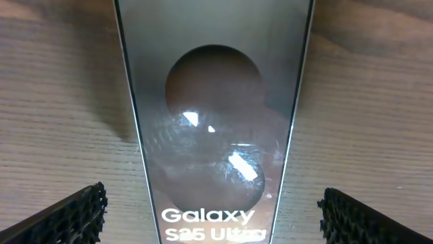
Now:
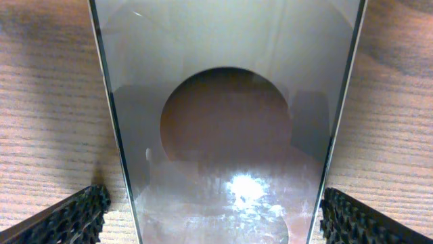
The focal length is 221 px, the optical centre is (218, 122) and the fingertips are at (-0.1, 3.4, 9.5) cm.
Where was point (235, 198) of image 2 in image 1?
[222, 149]
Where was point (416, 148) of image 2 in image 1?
[363, 111]
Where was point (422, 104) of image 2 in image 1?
[367, 76]
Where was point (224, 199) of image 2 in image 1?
[214, 150]
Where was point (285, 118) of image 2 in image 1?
[259, 86]
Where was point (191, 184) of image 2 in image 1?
[189, 138]
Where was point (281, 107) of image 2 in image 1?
[256, 76]
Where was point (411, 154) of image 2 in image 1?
[360, 116]
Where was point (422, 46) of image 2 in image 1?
[364, 30]
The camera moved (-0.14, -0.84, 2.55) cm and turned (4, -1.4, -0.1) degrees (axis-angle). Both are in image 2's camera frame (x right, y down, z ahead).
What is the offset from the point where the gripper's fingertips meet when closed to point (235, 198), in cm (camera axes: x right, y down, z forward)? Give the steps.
In image 1: (222, 149)
Lens distortion: small
Without the rotation = (222, 149) rotated by (-4, 1.4, 0.1) degrees = (227, 165)
Parallax in y = 165 − 198 = -33 px
Pixels from centre = 165 − 122 = 43 px
Depth = (focal length × move down − pixels from centre × move ahead) / parallax = (221 × (-0.84) − 43 × 2.55) / (-33) = (-185.64 − 109.65) / (-33) = -295.29 / (-33) = 8.9 cm
Right of the camera = (x − centre x) × depth / focal length = (235 − 218) × 8.9 / 221 = 0.7 cm
Down from the camera = (y − centre y) × depth / focal length = (198 − 122) × 8.9 / 221 = 3.1 cm
Offset = (right, down, depth) − fingertips = (0.7, 3.1, 8.9) − (-0.1, 3.4, 9.5) = (0.8, -0.3, -0.6) cm
Between the fingers? yes
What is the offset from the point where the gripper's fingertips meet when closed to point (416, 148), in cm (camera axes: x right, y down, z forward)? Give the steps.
In image 1: (363, 111)
Lens distortion: small
Without the rotation = (363, 111) rotated by (-4, 1.4, 0.1) degrees = (371, 127)
Parallax in x = 371 − 416 = -45 px
Pixels from centre = 371 − 218 = 153 px
Depth = (focal length × move right − pixels from centre × move ahead) / parallax = (221 × (-0.14) − 153 × 2.55) / (-45) = (-30.94 − 390.15) / (-45) = -421.09 / (-45) = 9.4 cm
Right of the camera = (x − centre x) × depth / focal length = (416 − 218) × 9.4 / 221 = 8.4 cm
Down from the camera = (y − centre y) × depth / focal length = (148 − 122) × 9.4 / 221 = 1.1 cm
Offset = (right, down, depth) − fingertips = (8.4, 1.1, 9.4) − (-0.1, 3.4, 9.5) = (8.5, -2.3, -0.1) cm
Between the fingers? no
